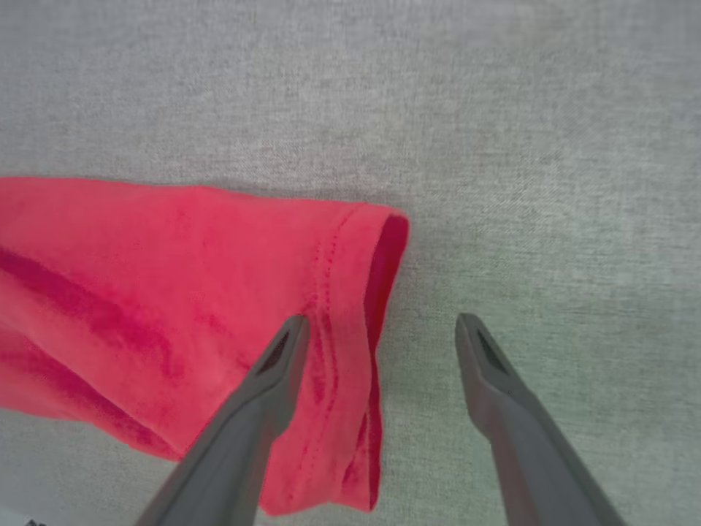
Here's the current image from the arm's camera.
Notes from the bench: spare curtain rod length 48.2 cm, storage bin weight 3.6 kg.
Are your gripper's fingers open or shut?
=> The gripper's fingers are open, with a gap between them.
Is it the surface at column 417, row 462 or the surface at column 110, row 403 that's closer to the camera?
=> the surface at column 417, row 462
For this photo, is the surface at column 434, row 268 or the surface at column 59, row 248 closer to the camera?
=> the surface at column 434, row 268
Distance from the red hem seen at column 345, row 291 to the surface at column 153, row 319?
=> 9.3 cm
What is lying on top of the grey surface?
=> A piece of red cloth
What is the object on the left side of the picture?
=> It is a piece of red fabric with a stitched edge, possibly a garment.
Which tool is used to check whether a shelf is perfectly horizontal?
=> A spirit level
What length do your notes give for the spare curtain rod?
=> The spare curtain rod is 48.2 cm long.
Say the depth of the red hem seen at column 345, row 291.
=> 11.0 cm
